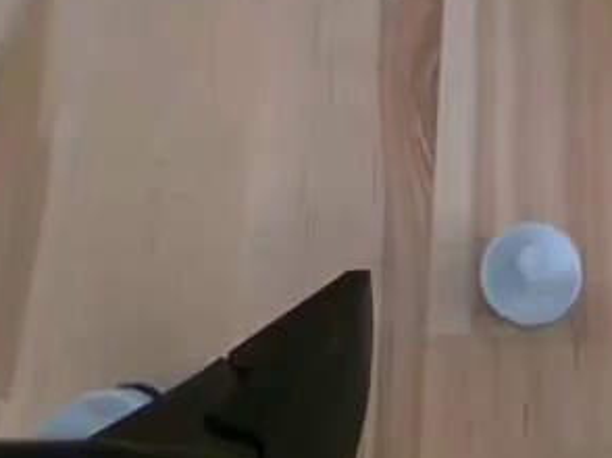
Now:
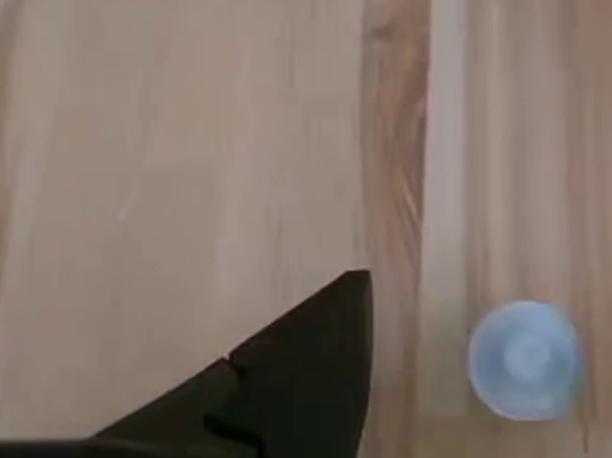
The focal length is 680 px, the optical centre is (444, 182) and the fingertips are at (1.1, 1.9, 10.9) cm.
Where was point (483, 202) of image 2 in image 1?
[491, 143]
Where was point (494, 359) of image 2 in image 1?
[506, 266]
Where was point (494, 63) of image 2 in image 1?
[502, 18]
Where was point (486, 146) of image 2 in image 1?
[493, 93]
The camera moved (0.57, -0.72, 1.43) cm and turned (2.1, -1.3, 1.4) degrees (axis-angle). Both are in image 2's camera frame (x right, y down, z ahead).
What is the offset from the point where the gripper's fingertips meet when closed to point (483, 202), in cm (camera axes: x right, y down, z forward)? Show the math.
Match in image 1: (491, 143)
Lens distortion: small
Without the rotation = (491, 143) rotated by (-2.1, 1.3, -1.4) degrees = (506, 167)
Parallax in y = 167 - 202 = -35 px
Pixels from centre = 167 - 182 = -15 px
Depth = (focal length × move down - pixels from centre × move ahead) / parallax = (680 × (-0.72) - (-15) × 1.43) / (-35) = (-489.6 - (-21.45)) / (-35) = -468.15 / (-35) = 13.4 cm
Right of the camera = (x - centre x) × depth / focal length = (483 - 444) × 13.4 / 680 = 0.8 cm
Down from the camera = (y - centre y) × depth / focal length = (202 - 182) × 13.4 / 680 = 0.4 cm
From the fingertips = (right, down, depth) - fingertips = (0.8, 0.4, 13.4) - (1.1, 1.9, 10.9) = (-0.3, -1.5, 2.5) cm
Would closing now pinch that exact spot? no
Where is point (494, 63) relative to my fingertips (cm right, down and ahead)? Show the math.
Match in image 1: (502, 18)
Lens distortion: small
Without the rotation = (502, 18) rotated by (-2.1, 1.3, -1.4) degrees = (513, 42)
Parallax in y = 42 - 63 = -21 px
Pixels from centre = 42 - 182 = -140 px
Depth = (focal length × move down - pixels from centre × move ahead) / parallax = (680 × (-0.72) - (-140) × 1.43) / (-21) = (-489.6 - (-200.2)) / (-21) = -289.4 / (-21) = 13.8 cm
Right of the camera = (x - centre x) × depth / focal length = (494 - 444) × 13.8 / 680 = 1.0 cm
Down from the camera = (y - centre y) × depth / focal length = (63 - 182) × 13.8 / 680 = -2.4 cm
From the fingertips = (right, down, depth) - fingertips = (1.0, -2.4, 13.8) - (1.1, 1.9, 10.9) = (-0.1, -4.3, 2.9) cm
Would closing now pinch that exact spot? no
